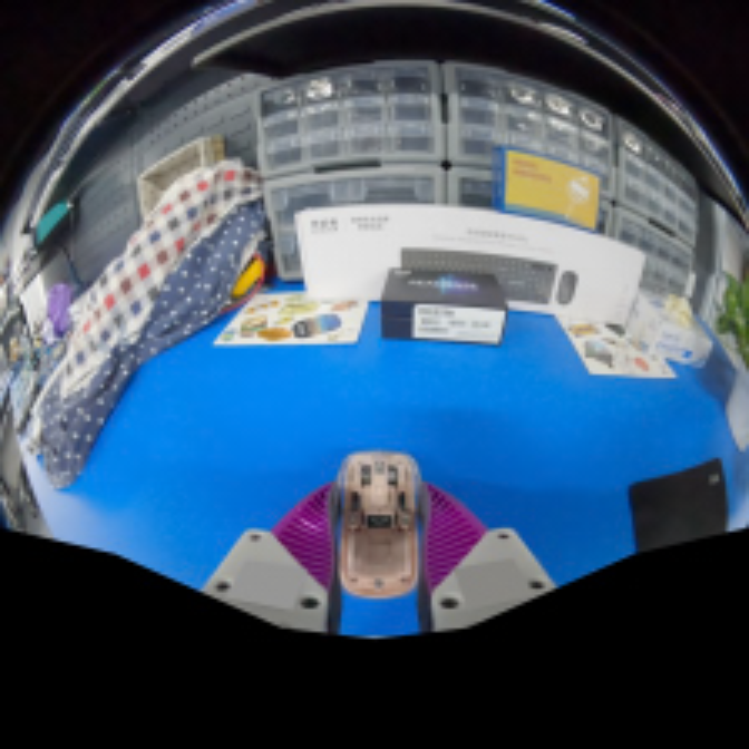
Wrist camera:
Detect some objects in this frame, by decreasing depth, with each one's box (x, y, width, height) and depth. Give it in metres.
1. sticker sheet: [214, 294, 154, 54], 0.410 m
2. white keyboard box: [294, 204, 351, 120], 0.379 m
3. clear plastic drawer cabinet: [264, 167, 181, 114], 0.363 m
4. clear plastic drawer cabinet: [448, 167, 164, 67], 0.341 m
5. black box: [381, 268, 127, 76], 0.314 m
6. sticker sheet: [558, 318, 117, 60], 0.314 m
7. yellow blue box: [492, 147, 110, 84], 0.267 m

